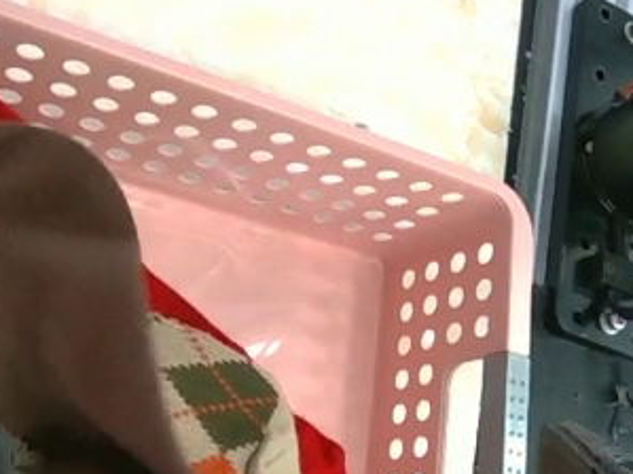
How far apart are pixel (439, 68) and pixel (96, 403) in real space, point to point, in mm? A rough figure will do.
300 mm.

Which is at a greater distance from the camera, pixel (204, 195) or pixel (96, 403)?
Pixel (204, 195).

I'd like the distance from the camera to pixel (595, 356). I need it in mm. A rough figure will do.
467 mm.

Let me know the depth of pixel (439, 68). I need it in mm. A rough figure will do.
472 mm.

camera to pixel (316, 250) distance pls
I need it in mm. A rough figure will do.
400 mm.

